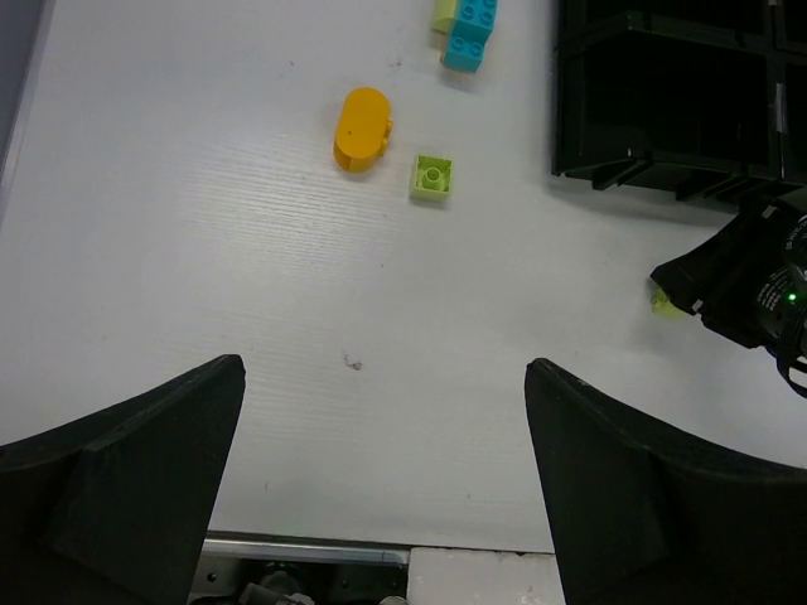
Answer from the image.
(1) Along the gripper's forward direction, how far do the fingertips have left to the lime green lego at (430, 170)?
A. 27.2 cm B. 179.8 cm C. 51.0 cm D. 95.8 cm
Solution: A. 27.2 cm
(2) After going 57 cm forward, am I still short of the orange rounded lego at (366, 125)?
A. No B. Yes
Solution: A. No
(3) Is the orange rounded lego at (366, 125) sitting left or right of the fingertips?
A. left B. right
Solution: A. left
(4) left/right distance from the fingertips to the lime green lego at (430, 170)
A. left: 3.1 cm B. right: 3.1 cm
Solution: B. right: 3.1 cm
